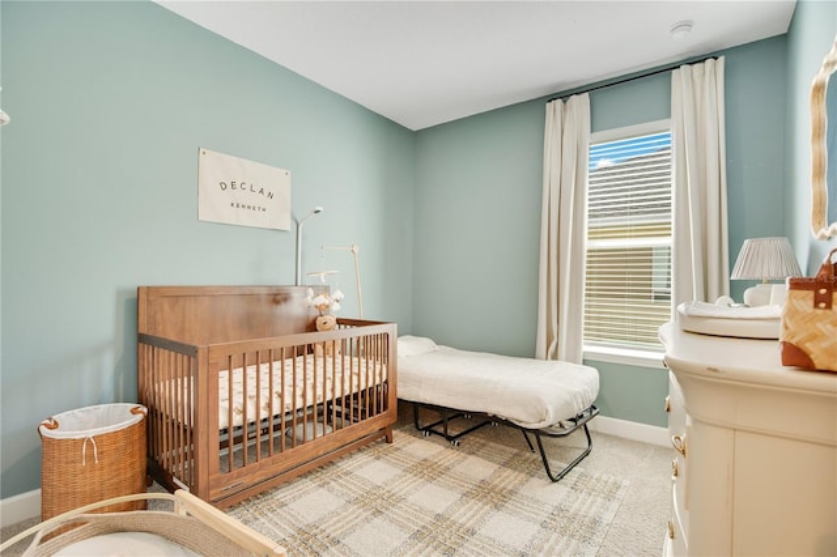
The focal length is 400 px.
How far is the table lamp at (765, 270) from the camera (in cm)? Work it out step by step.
Endpoints: (731, 272), (801, 271)
True span: about 30.9 cm
Span in the image = sqrt((801 - 731)^2 + (272 - 271)^2) = 70 px
Depth = focal length * true span / span in the image = 400 * 30.9 / 70 = 176.6 cm
